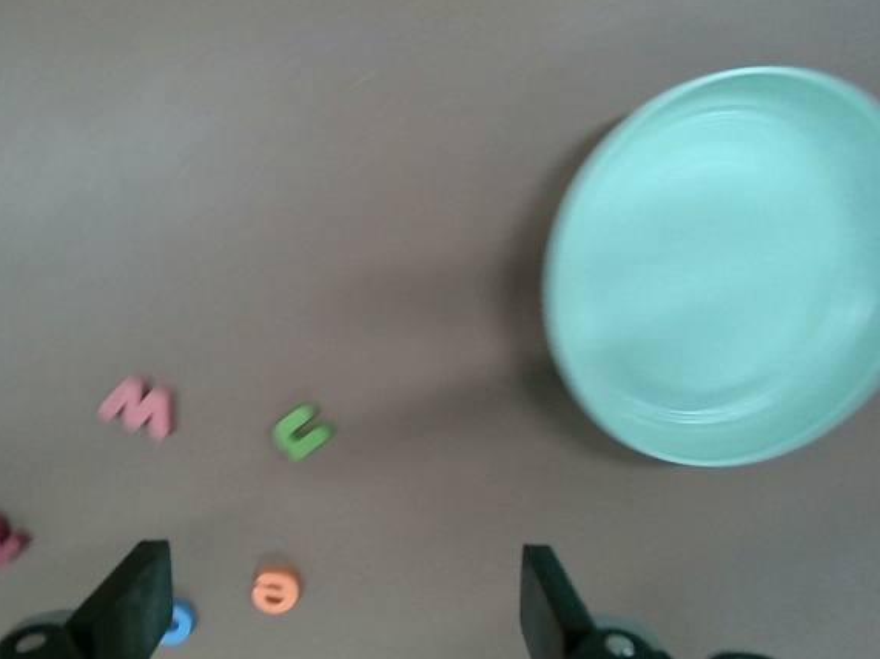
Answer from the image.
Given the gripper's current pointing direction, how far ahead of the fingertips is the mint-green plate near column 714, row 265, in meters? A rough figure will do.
It's 0.16 meters.
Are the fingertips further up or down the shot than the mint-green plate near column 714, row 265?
The fingertips are further down in the shot.
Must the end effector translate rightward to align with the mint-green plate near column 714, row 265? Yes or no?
Yes
